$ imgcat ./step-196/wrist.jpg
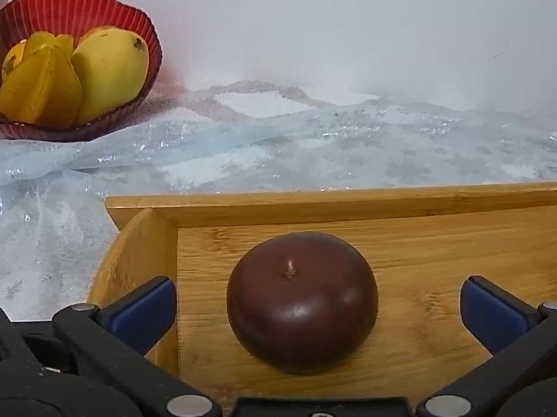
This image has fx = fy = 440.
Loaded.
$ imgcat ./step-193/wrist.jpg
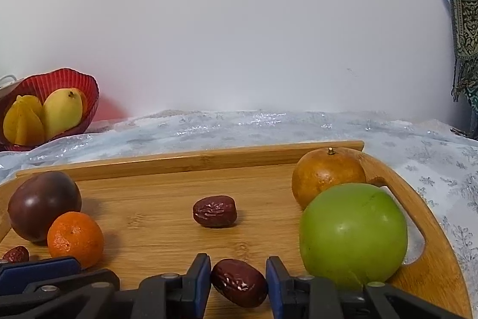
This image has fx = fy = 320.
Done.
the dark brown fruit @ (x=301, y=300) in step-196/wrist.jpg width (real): 64 millimeters
